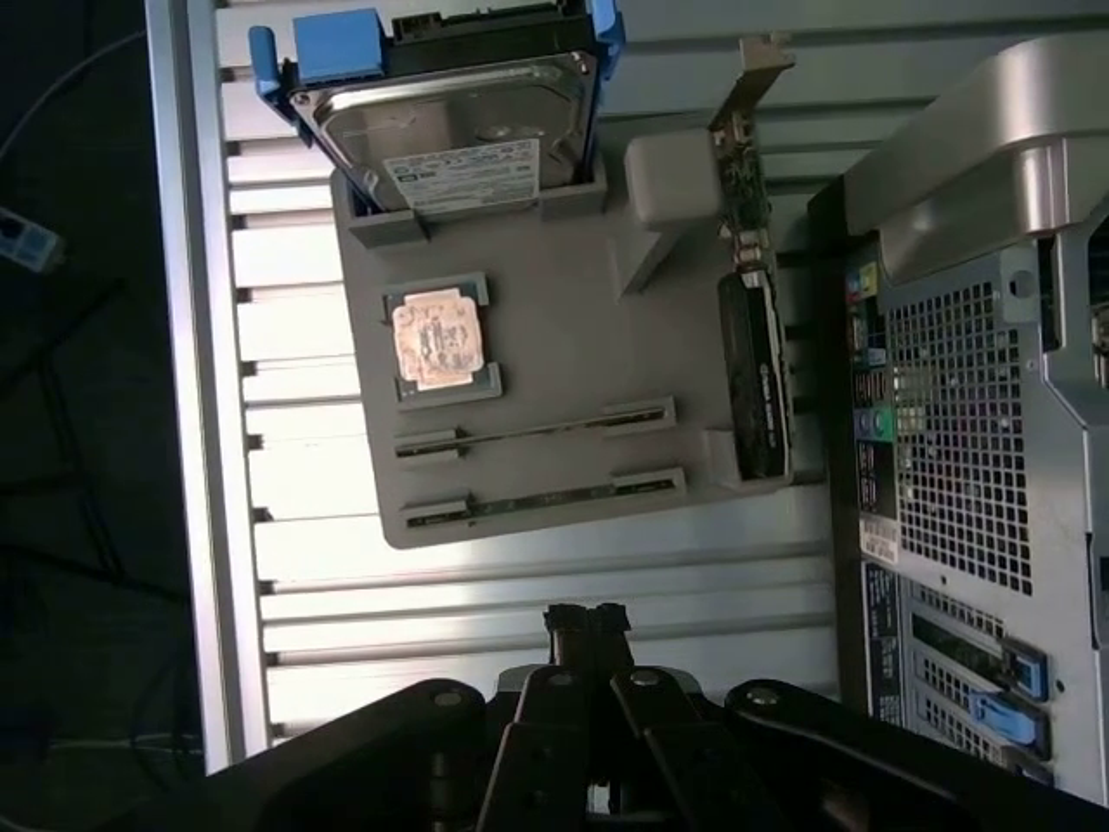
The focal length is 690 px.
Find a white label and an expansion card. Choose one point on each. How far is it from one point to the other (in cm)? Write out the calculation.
White label: at (460, 156), depth: about 27.2 cm
Expansion card: at (754, 347), depth: about 29.2 cm
Difference in the image plane: about 14.4 cm
Depth difference = 29.2 - 27.2 = 2.0 cm
Distance = sqrt(difference in the image plane^2 + depth difference^2) = sqrt(14.4^2 + 2.0^2) = 14.5 cm
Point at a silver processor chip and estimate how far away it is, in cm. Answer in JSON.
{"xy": [439, 338], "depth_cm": 34.8}
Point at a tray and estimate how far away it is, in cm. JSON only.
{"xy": [570, 312], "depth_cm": 36.2}
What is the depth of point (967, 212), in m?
0.248
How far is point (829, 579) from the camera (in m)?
0.371
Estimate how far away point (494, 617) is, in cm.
37.2
